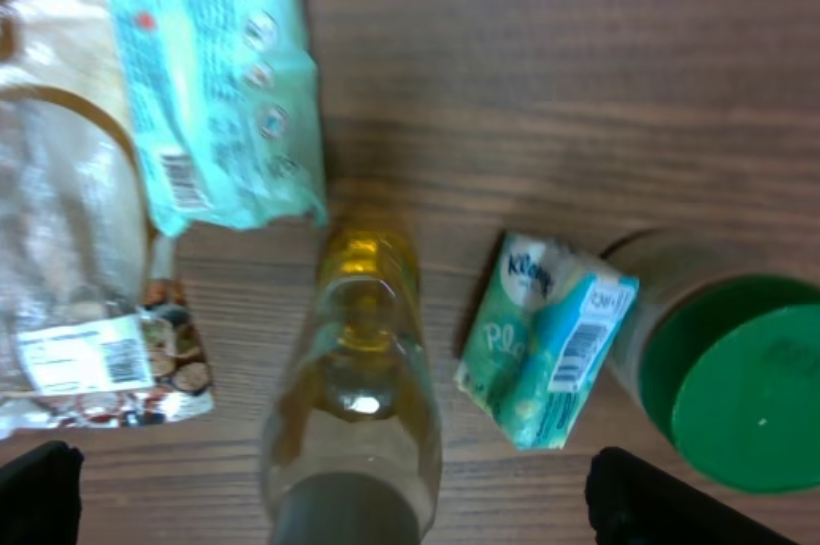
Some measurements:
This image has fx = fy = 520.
[request] After a horizontal mirror of the image, is the pale green packet at (218,65) found to the right or left of the green-lidded jar?
[reply] right
[request] Suppose a gust pushed the pale green packet at (218,65) rightward in the camera's view. Would that bring it nearer to the green-lidded jar side to side?
[reply] yes
[request] Scanning this photo from bottom to top, which do you reach first, the green-lidded jar or the pale green packet at (218,65)?
[reply] the green-lidded jar
